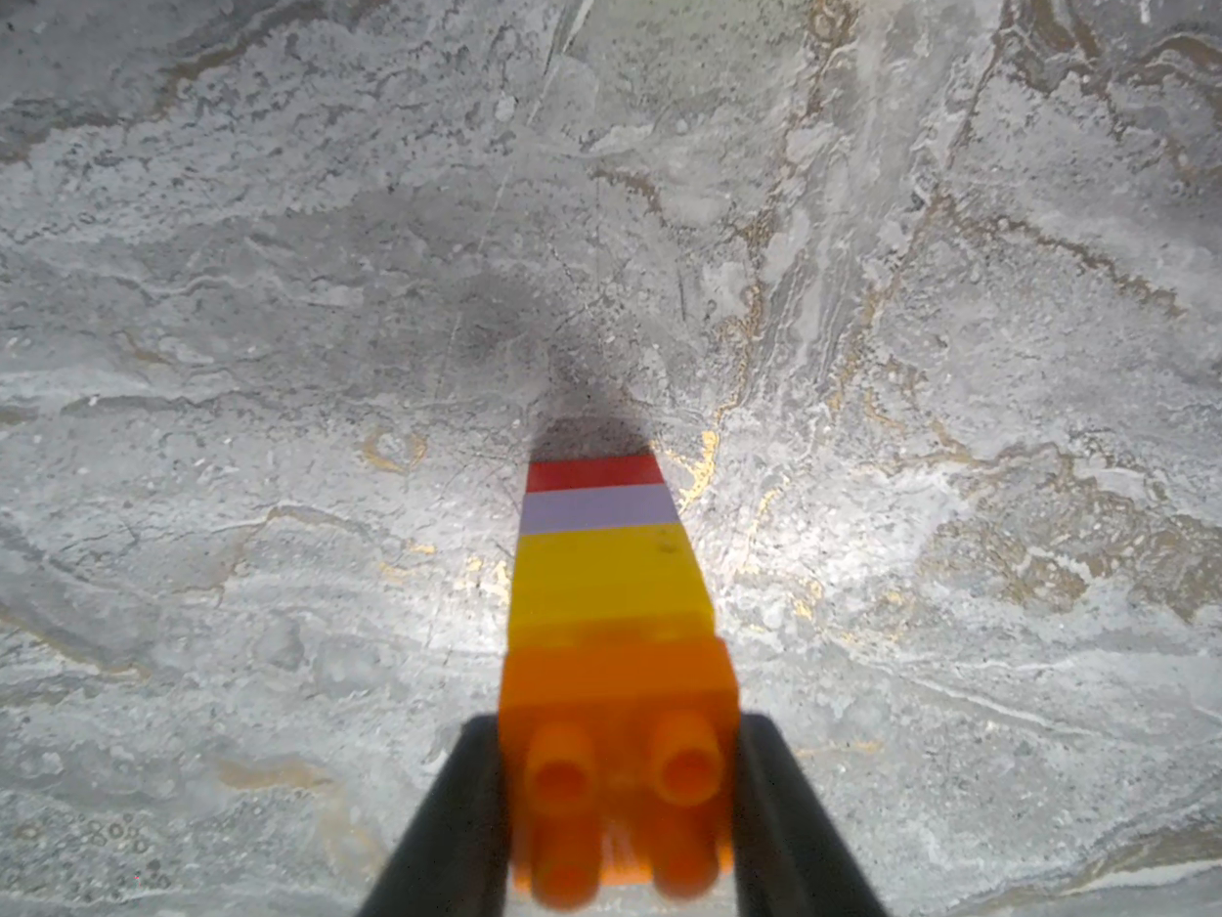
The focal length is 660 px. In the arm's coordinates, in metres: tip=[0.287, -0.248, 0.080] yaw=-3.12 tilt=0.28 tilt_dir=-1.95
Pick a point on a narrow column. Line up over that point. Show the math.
Narrow column: pixel (614, 582)
Going straight down, the gripper lands at: (626, 757)
Gap right in the image ~ 0.000 m
Gap up in the image ~ 0.018 m
Image right, in the arm's axes = (cos(yaw), sin(yaw)) = (cos(-3.12), sin(-3.12)) = (-1.000, -0.022)
Image up, in the arm's axes = (-sin(yaw), cos(yaw)) = (0.022, -1.000)
Move = gap right * image right + gap up * image up = 0.000 * (-1.000, -0.022) + 0.018 * (0.022, -1.000) = (0.000, -0.018) m
New position = tip + move = (0.287, -0.248) + (0.000, -0.018) = (0.287, -0.266) m
Distance to move = sqrt(0.000**2 + (-0.018)**2) = 0.018 m
Lined up before moving (within 0.02 m)? 0.018 < 0.02, so yes
